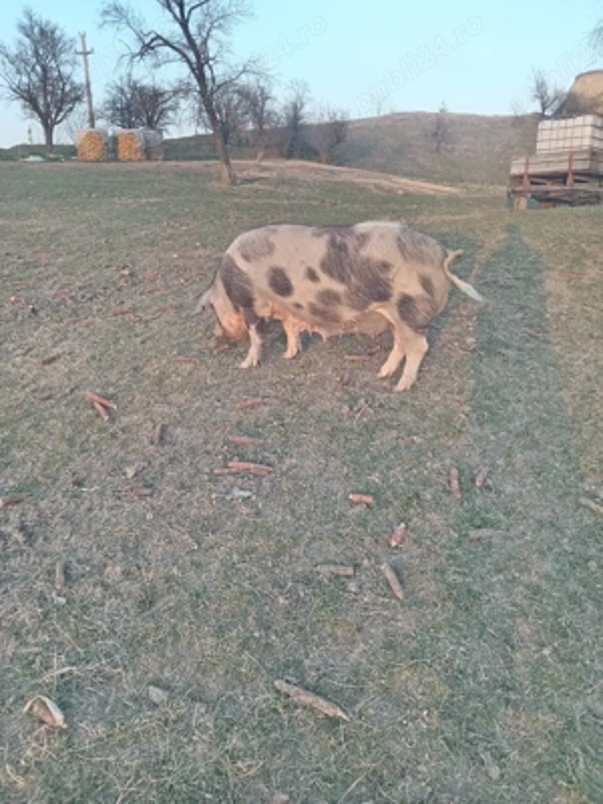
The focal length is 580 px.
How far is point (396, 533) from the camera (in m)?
2.187
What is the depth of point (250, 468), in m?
2.666
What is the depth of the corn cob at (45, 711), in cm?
149.2
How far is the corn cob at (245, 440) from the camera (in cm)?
251.2
